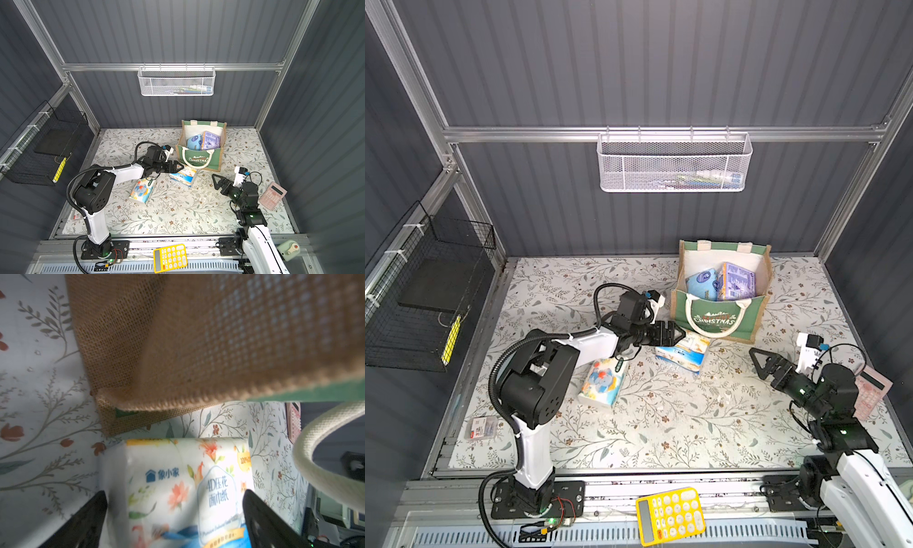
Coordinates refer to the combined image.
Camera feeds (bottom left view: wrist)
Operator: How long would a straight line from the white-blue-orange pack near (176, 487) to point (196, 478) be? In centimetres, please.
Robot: 1.6 cm.
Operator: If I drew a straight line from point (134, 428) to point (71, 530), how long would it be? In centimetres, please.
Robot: 9.2 cm.
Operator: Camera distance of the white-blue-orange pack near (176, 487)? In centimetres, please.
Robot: 9.1 cm.
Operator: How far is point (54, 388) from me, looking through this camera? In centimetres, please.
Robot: 11.5 cm.
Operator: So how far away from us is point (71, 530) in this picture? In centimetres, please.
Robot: 6.3 cm.
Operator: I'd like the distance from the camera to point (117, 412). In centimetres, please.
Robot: 13.7 cm.
